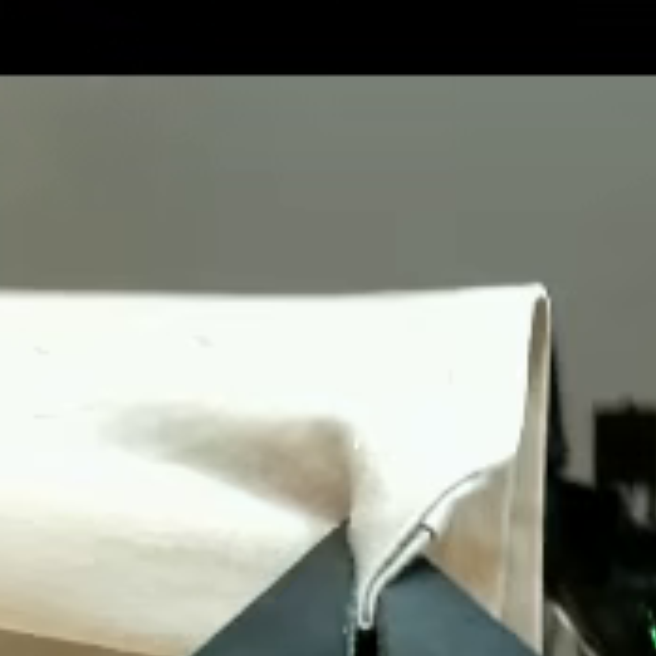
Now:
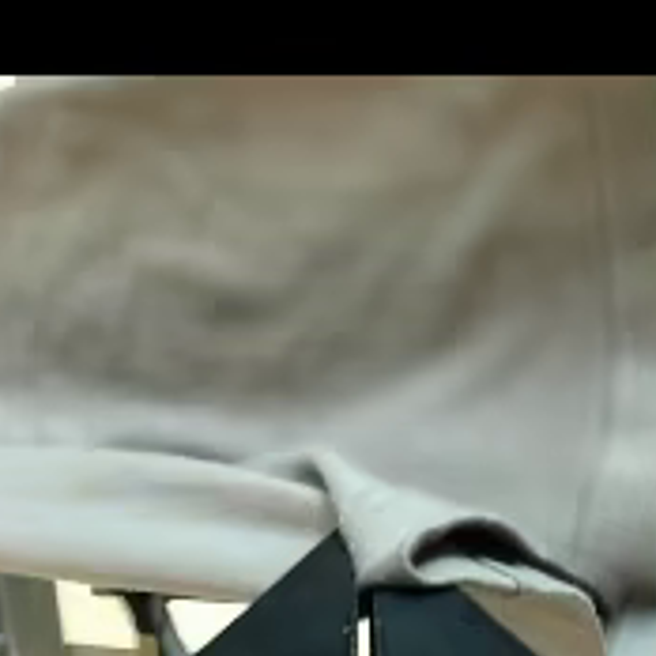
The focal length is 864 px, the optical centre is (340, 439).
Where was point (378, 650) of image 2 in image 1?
on the gripper
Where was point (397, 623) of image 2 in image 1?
on the gripper
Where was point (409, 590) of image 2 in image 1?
on the gripper
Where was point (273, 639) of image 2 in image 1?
on the gripper
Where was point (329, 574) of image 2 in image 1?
on the gripper
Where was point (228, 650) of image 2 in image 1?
on the gripper
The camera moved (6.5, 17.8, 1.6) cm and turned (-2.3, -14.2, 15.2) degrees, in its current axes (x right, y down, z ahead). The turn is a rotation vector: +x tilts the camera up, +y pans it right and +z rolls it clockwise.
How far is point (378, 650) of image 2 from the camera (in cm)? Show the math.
Match in image 1: it moves with the camera, so can't triangulate
Depth by eye ≈ 11.5 cm
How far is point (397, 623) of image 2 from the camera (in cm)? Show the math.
Match in image 1: it moves with the camera, so can't triangulate
Depth by eye ≈ 12.0 cm
